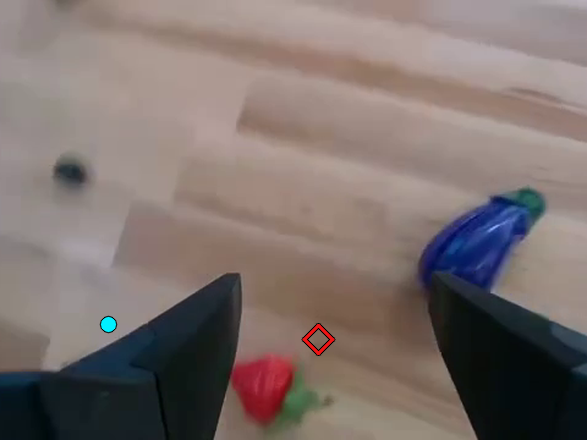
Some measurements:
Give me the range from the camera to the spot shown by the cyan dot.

214 mm

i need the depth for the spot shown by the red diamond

206 mm

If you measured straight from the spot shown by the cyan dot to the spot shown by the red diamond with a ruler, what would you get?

113 mm

